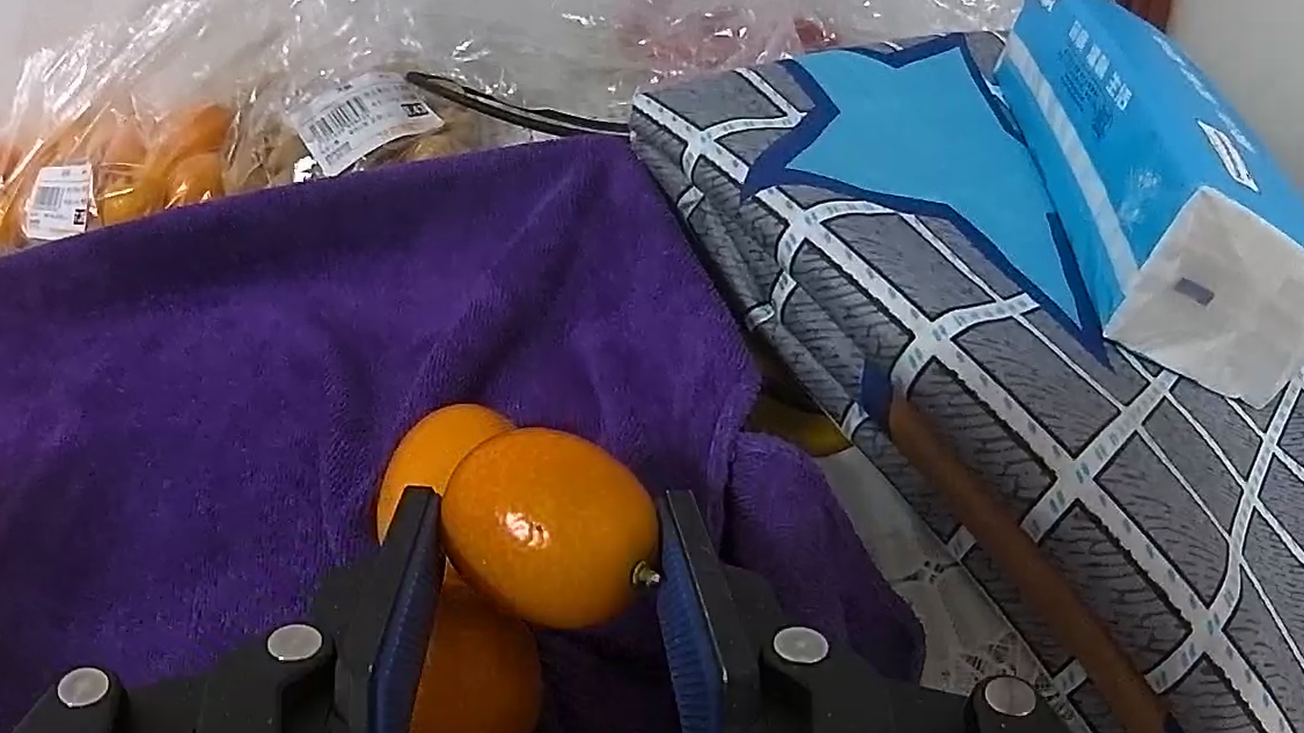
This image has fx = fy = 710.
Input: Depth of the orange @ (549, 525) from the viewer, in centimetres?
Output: about 10.6 cm
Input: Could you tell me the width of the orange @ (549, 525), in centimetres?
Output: about 3.3 cm
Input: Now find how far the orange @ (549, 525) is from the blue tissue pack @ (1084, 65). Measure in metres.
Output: about 0.220 m
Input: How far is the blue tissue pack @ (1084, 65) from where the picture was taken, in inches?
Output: about 6.8 in
